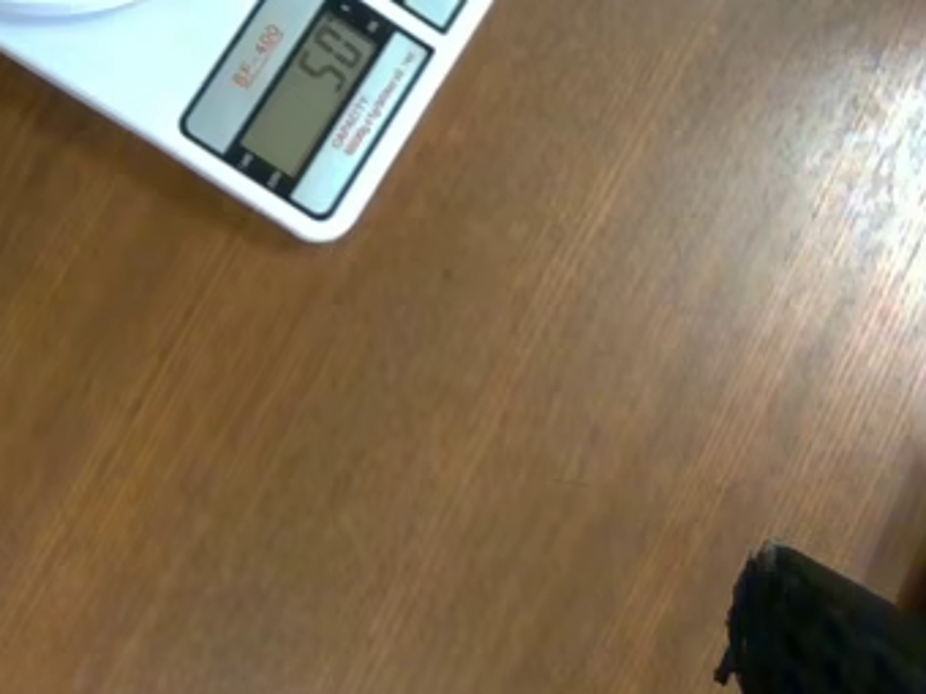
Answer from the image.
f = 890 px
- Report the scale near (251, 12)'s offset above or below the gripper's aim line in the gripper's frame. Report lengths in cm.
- 2.4 cm up
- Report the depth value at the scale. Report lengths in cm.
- 27.8 cm
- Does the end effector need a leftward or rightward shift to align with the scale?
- Left
